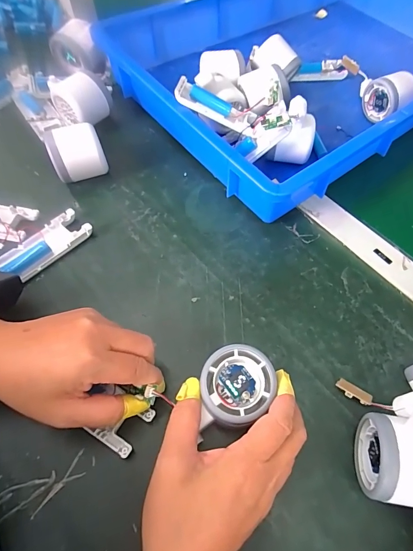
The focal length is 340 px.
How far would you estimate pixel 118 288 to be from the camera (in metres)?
0.358

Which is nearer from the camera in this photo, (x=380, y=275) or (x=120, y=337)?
(x=120, y=337)

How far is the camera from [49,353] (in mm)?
241

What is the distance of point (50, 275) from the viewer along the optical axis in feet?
1.203

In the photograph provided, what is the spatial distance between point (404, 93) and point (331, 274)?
0.914 feet

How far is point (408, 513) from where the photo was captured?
0.254 meters

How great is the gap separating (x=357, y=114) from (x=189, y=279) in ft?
1.198

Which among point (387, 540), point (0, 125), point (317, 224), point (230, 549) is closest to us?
point (230, 549)

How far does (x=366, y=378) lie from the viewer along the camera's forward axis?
30.6 cm

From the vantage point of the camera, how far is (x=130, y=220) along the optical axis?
401mm

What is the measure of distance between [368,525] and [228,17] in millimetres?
672

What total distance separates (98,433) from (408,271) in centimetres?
34.4

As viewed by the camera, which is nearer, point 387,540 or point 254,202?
point 387,540

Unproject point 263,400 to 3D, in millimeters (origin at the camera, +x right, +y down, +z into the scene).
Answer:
(44, 94, 254)

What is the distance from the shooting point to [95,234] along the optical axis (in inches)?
15.34

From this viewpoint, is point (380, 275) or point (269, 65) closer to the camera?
point (380, 275)

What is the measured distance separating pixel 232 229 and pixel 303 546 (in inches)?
11.58

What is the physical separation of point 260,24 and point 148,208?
42.4cm

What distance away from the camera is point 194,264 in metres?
0.370

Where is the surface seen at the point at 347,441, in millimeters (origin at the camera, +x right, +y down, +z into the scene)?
(121, 141, 281)

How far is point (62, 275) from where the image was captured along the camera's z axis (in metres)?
0.366

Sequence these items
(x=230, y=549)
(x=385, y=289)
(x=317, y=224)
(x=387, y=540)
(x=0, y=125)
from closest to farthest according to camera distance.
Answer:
(x=230, y=549) < (x=387, y=540) < (x=385, y=289) < (x=317, y=224) < (x=0, y=125)

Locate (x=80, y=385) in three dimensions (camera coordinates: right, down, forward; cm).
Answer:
(-8.5, 7.5, 24.6)
